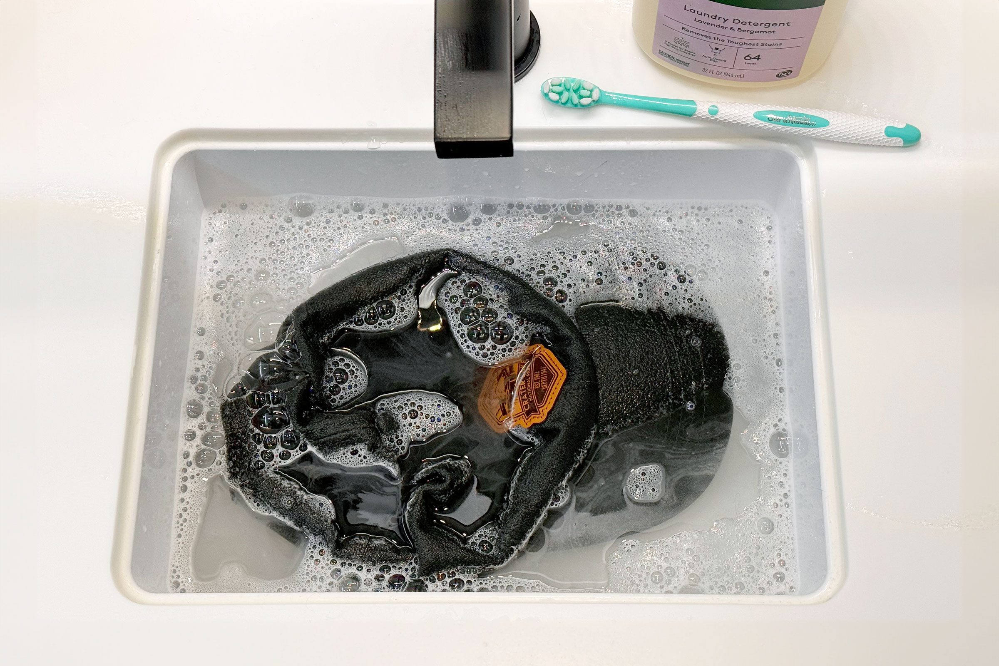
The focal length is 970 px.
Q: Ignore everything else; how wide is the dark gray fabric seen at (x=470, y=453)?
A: Approximately 16.9 centimeters
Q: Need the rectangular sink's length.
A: Approximately 36.3 centimeters
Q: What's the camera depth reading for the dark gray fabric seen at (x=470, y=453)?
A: Approximately 50.9 centimeters
